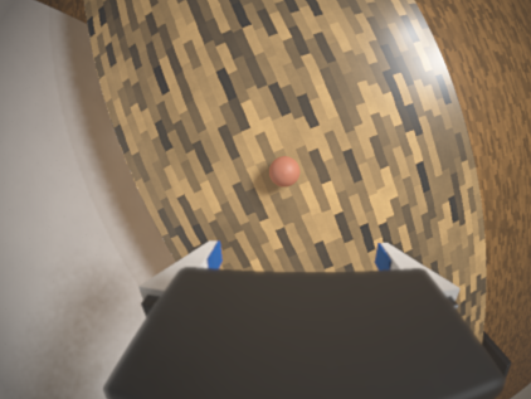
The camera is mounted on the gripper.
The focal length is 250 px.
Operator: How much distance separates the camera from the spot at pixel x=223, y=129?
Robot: Roughly 0.350 m.
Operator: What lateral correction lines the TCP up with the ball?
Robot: 0.014 m left, roughly.
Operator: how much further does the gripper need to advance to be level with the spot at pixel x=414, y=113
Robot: 0.276 m from the fingertips.
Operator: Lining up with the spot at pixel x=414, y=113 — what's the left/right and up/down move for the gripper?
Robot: Move the gripper 0.188 m right and 0.082 m up.
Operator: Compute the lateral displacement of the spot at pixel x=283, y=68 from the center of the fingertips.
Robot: Roughly 0.017 m left for the spot at pixel x=283, y=68.
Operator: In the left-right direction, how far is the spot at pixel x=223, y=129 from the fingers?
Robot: 0.106 m left, approximately.
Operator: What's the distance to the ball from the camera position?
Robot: Somewhere near 0.325 m.
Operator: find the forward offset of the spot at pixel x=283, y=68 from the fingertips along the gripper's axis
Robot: Approximately 0.275 m.
